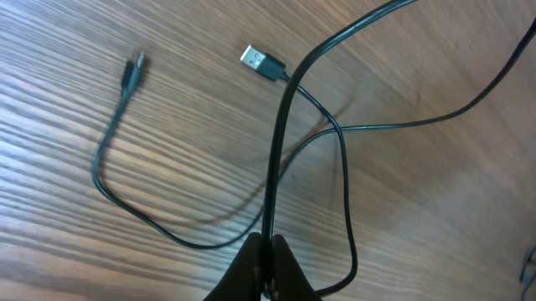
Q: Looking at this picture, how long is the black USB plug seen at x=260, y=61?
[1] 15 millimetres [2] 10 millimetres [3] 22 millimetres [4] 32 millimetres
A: 4
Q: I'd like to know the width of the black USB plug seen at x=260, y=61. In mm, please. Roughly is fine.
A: 14 millimetres.
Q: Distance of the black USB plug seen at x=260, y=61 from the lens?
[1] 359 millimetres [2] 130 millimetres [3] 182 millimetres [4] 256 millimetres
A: 3
